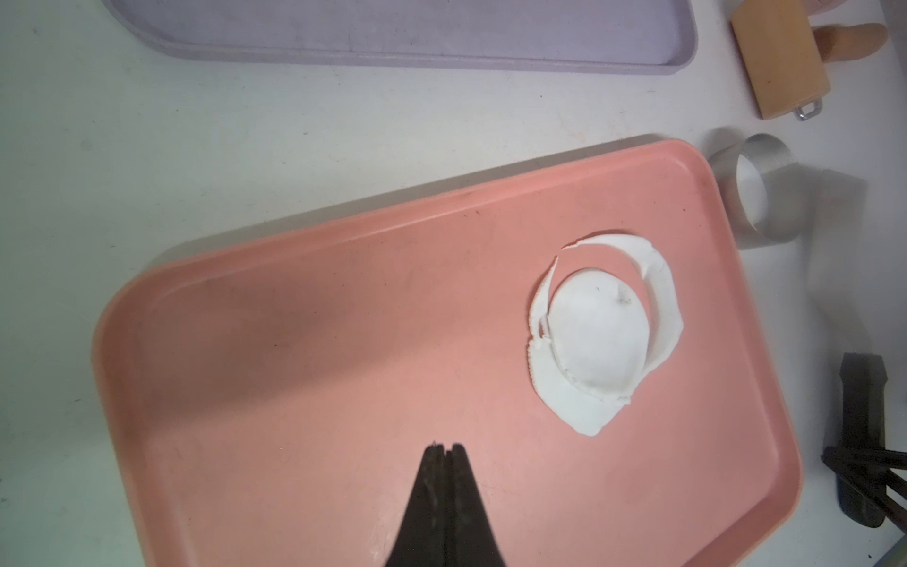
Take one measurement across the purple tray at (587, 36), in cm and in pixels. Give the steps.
Physical size: about 37.8 cm
Opposite edges: (139, 37), (696, 37)
Apparent size = 696 - 139 = 557 px
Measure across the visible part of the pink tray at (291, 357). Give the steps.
Physical size: about 39.7 cm
Opposite edges: (127, 493), (761, 335)
Apparent size = sqrt((761 - 127)^2 + (493 - 335)^2) = 653 px
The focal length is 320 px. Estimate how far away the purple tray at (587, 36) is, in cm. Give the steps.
Distance = focal length * physical size / apparent size = 320 * 37.8 / 557 = 21.7 cm
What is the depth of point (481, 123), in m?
0.204
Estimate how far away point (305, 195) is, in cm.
17.5
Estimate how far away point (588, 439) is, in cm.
20.1
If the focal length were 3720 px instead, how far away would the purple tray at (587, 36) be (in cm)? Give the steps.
Distance = focal length * physical size / apparent size = 3720 * 37.8 / 557 = 252.5 cm
